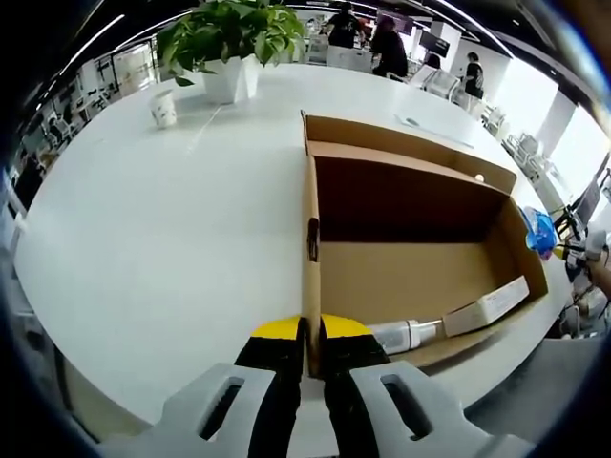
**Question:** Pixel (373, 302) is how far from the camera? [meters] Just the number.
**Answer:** 0.179

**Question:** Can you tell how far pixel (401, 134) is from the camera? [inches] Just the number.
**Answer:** 11.2

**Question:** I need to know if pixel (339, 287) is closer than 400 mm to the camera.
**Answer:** yes

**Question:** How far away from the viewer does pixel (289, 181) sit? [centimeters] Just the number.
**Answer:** 26.0

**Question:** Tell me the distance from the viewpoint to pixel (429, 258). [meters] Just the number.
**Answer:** 0.212

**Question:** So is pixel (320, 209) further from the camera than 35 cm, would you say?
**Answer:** no

